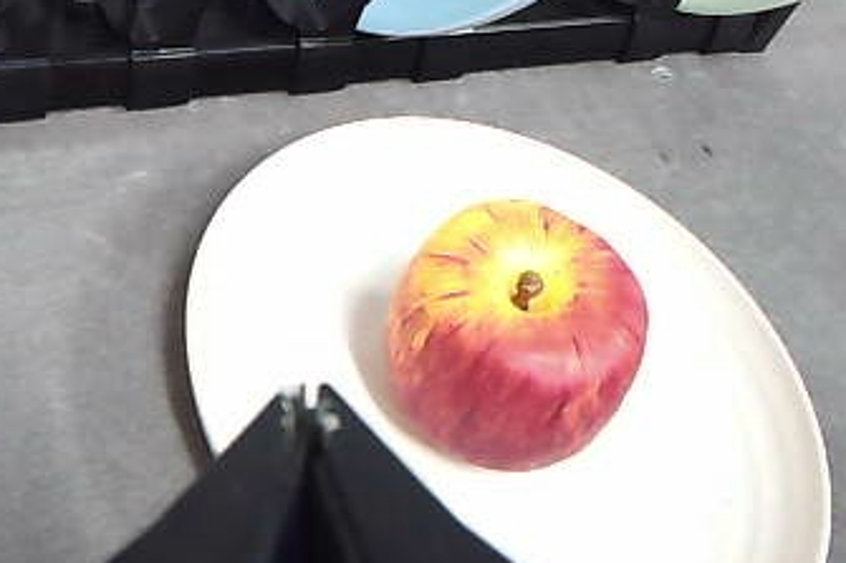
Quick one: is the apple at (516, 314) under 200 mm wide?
yes

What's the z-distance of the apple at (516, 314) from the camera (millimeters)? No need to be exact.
303

